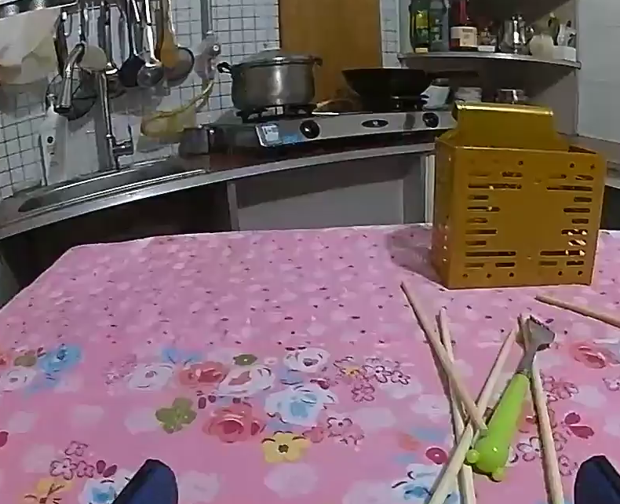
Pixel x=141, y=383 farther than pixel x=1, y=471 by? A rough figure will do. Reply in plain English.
That's about 8 centimetres.

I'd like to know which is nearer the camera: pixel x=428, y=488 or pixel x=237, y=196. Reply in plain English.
Pixel x=428, y=488 is nearer the lens.

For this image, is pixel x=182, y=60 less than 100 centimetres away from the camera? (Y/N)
N

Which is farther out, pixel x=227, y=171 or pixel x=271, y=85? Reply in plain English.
Pixel x=271, y=85 is more distant.

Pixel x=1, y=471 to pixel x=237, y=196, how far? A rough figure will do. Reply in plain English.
Roughly 100 centimetres in a straight line.

